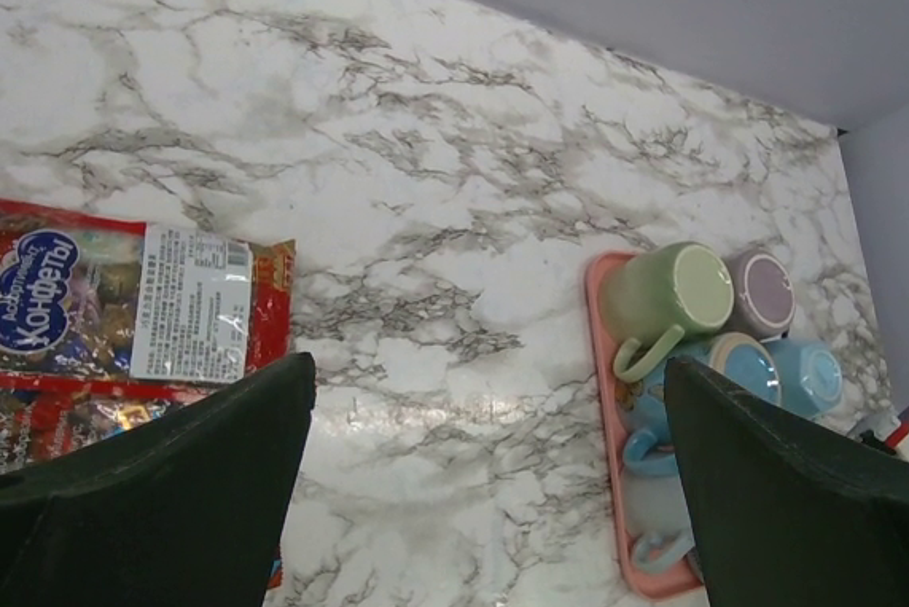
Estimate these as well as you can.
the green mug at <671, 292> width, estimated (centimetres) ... 11.5
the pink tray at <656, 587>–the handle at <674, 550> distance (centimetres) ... 6.8
